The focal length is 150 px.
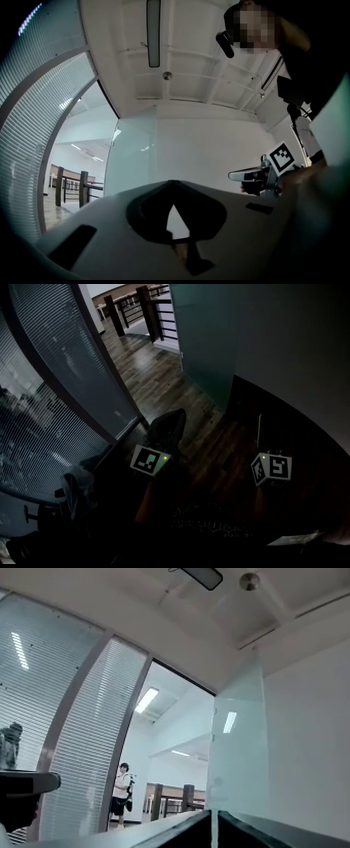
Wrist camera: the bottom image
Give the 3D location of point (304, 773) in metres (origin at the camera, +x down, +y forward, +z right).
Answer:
(0.496, 0.858, 0.997)

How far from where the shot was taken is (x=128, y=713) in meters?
1.290

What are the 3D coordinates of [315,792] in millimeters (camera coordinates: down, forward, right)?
(608, 715, 1010)

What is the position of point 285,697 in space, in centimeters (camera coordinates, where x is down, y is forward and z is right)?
(-14.2, 130.9, 109.9)

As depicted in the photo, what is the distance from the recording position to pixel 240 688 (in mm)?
1276

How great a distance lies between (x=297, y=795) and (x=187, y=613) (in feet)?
8.667

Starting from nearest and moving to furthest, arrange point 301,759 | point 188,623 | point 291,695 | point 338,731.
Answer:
point 338,731 < point 301,759 < point 291,695 < point 188,623

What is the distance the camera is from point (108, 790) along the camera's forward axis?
3.261 ft

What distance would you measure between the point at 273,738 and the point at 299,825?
2.678 ft

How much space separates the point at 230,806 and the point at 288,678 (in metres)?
1.431

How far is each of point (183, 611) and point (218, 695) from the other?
1.388m

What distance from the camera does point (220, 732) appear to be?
146.6cm

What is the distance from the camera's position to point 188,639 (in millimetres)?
2016

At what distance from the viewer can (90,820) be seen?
85.4 centimetres

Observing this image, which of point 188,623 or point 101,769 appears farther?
point 188,623

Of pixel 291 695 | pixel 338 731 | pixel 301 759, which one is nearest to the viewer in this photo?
pixel 338 731

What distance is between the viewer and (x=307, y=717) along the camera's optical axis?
1020 millimetres

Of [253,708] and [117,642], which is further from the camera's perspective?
[117,642]

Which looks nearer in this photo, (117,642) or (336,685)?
(336,685)

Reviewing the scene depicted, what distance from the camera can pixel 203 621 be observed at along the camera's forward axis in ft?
7.805

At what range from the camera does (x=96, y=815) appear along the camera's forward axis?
89.0 cm

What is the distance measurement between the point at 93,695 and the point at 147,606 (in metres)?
1.335

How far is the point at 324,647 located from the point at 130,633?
208.5 centimetres
